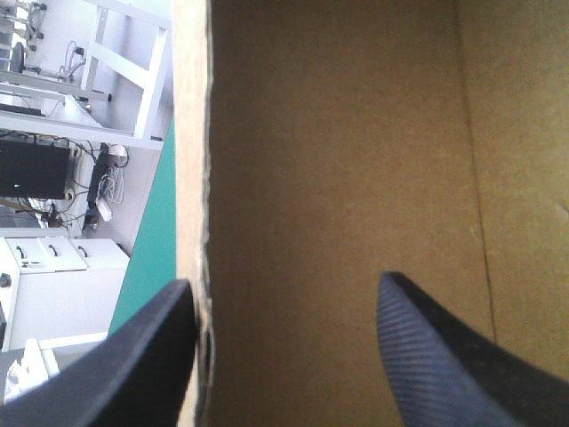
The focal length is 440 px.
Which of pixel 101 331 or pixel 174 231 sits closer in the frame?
pixel 174 231

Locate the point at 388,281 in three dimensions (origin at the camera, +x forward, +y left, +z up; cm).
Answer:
(11.0, -2.7, -2.3)

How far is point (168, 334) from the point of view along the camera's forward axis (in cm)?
9.6

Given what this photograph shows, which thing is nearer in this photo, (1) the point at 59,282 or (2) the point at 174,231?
(2) the point at 174,231

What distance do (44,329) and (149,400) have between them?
2.594 meters

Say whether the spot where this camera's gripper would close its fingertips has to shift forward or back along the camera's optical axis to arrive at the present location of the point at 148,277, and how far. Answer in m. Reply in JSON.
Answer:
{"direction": "forward", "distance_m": 0.479}

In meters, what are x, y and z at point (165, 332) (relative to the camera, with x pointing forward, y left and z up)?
(0.095, 0.025, -0.030)

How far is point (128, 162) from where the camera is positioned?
2949 mm

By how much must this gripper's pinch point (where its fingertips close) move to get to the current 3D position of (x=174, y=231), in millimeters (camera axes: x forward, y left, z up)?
(429, 134, -19)

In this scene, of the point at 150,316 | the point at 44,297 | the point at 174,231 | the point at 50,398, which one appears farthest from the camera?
the point at 44,297

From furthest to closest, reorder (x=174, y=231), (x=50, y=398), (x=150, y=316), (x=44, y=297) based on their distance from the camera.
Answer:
(x=44, y=297) > (x=174, y=231) > (x=150, y=316) > (x=50, y=398)

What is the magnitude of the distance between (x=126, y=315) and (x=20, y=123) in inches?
62.11

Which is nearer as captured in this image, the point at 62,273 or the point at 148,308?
the point at 148,308

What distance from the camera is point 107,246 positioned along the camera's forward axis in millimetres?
2755

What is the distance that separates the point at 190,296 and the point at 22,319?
251.2 centimetres

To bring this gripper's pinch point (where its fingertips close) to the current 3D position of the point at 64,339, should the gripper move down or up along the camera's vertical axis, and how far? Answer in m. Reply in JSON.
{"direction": "down", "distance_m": 0.678}

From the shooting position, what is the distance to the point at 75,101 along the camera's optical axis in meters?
3.122

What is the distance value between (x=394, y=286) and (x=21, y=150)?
323.7 centimetres

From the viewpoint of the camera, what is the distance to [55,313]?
2.297 metres

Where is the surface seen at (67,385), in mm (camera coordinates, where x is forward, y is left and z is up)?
(71, 34, -31)

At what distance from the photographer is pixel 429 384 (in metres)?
0.084

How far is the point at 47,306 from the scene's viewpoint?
226.0 centimetres

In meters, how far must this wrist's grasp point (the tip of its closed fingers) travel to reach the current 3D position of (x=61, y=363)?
2.355

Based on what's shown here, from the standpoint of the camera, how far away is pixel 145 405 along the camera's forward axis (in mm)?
82

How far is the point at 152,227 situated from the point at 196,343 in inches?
19.97

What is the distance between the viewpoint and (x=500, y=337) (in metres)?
0.244

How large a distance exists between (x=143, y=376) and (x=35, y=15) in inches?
187.70
